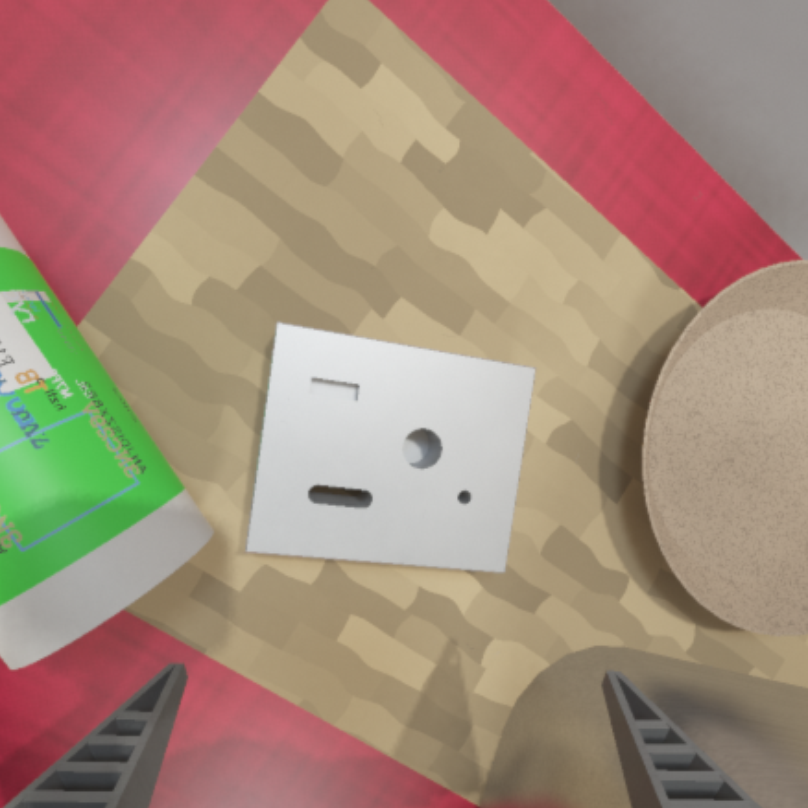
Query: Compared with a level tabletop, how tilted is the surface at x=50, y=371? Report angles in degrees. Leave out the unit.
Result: 53
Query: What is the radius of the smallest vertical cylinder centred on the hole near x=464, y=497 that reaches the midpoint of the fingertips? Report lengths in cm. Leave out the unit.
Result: 4
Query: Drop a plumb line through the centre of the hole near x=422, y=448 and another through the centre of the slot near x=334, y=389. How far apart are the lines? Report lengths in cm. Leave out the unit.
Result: 3
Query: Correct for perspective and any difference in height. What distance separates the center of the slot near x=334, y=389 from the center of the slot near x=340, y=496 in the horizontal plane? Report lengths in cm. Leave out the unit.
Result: 3
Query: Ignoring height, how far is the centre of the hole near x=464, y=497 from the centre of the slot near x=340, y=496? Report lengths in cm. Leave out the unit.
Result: 4
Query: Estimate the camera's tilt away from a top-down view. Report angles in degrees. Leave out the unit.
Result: 12
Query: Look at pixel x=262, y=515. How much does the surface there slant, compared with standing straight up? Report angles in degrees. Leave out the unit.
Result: 90
